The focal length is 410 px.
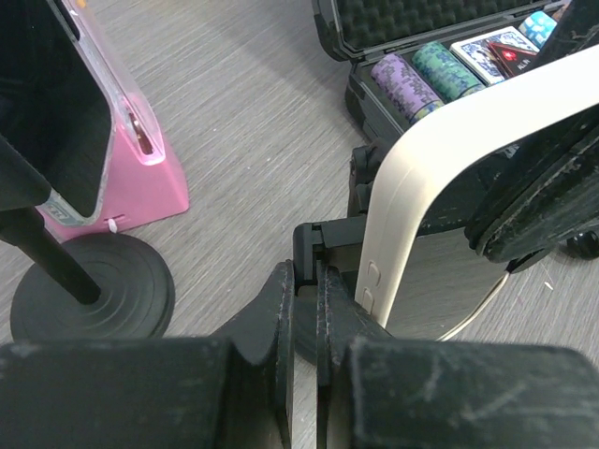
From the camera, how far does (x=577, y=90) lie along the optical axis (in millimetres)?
70

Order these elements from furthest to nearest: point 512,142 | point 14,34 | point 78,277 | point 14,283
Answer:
point 14,283, point 78,277, point 14,34, point 512,142

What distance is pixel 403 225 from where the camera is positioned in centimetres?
7.1

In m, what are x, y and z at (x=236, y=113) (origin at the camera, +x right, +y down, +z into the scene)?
(-0.065, -0.115, 0.421)

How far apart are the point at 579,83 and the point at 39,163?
16.0 centimetres

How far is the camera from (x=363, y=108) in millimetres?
398

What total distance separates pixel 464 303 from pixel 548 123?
119 millimetres

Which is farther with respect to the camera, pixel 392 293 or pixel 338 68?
pixel 338 68

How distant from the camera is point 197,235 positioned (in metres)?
0.35

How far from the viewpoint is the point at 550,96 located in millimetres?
68

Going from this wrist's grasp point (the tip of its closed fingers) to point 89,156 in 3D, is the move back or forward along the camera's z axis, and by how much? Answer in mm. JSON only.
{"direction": "forward", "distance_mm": 31}

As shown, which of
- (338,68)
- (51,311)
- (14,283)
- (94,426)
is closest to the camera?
(94,426)

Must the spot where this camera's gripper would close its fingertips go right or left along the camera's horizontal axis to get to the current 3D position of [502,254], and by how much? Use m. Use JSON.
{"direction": "right", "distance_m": 0.050}

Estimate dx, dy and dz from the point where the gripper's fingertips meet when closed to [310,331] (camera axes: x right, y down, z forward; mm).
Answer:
(7, 61, 150)

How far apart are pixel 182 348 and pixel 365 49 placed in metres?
0.42

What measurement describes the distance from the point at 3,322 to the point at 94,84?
211 millimetres

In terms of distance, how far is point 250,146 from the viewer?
40.1 cm

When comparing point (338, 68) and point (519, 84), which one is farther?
point (338, 68)

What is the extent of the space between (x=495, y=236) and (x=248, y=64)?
42.0cm

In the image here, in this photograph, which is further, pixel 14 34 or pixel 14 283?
pixel 14 283

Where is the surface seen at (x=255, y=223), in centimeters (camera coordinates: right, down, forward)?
(-3.8, -0.1, 35.9)

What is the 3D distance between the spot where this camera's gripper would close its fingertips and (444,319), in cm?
7.6

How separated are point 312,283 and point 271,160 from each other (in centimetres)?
27.7

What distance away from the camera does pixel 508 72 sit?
0.39 metres

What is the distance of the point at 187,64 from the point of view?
17.73 inches

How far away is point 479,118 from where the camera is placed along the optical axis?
6.5 centimetres

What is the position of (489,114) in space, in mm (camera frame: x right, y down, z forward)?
(31, -18, 65)
